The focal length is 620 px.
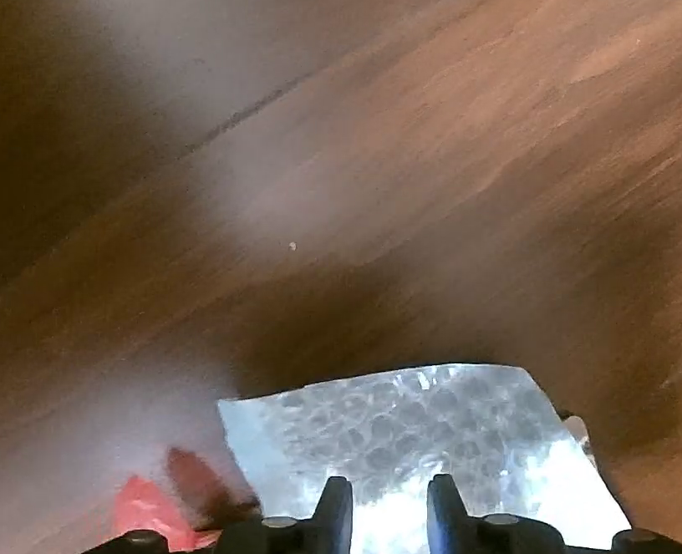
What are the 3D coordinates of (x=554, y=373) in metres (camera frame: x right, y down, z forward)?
(0.067, 0.030, 0.188)

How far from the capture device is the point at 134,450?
0.586ft

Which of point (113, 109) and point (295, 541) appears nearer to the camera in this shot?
point (295, 541)

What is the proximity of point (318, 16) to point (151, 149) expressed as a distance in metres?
0.064

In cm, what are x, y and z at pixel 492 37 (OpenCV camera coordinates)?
(4.6, -7.8, 18.5)

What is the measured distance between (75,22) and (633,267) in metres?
0.198

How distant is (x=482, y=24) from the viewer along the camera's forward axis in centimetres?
18.5

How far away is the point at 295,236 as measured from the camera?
0.596 feet

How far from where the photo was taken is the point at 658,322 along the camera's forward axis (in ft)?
0.624

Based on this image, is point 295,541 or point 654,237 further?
point 654,237

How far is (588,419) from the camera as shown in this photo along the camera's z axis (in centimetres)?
18.8

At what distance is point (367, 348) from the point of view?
0.601ft

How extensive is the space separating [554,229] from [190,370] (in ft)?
0.390

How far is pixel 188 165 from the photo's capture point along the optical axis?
0.587ft

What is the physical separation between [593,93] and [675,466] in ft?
0.439

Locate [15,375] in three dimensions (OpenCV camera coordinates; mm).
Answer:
(-103, 28, 175)

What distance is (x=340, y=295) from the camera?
183 mm

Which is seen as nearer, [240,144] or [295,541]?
[295,541]

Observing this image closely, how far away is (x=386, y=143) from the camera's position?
0.601 feet

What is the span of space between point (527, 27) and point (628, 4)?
43 mm

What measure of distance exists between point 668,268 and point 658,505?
0.086 metres
